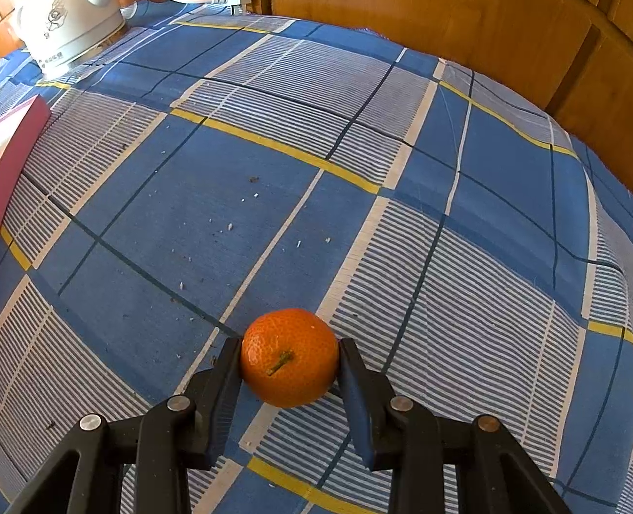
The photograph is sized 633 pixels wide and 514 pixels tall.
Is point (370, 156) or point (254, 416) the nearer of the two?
point (254, 416)

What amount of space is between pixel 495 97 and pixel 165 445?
0.354m

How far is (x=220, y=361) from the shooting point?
0.317ft

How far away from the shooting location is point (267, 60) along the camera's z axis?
0.228 m

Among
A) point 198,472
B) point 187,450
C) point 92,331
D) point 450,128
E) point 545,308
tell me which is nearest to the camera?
point 187,450

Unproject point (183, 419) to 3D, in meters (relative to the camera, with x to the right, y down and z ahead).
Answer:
(-0.035, 0.044, 0.066)

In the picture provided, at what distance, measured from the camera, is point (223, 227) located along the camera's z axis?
0.508ft

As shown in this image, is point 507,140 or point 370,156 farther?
point 507,140

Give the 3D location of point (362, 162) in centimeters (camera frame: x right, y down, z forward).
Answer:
(2.9, -5.9, 17.9)

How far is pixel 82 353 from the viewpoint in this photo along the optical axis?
11.6cm

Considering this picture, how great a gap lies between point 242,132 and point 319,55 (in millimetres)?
126

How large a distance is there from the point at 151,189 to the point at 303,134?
4.08 inches

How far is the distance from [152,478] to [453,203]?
19.2 centimetres

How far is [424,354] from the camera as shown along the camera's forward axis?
0.436 ft

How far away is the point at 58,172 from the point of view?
0.164m

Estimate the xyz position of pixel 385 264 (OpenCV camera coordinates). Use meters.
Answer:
(0.036, 0.004, 0.152)

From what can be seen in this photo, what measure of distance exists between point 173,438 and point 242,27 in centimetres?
37.3

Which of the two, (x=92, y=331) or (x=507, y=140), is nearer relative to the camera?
(x=92, y=331)

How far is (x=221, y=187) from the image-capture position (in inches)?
6.53

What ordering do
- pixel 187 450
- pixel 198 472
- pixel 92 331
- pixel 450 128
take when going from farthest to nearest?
pixel 450 128
pixel 92 331
pixel 198 472
pixel 187 450

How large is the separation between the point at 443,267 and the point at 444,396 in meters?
0.068

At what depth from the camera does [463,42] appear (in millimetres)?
245

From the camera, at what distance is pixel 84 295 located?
0.425 ft
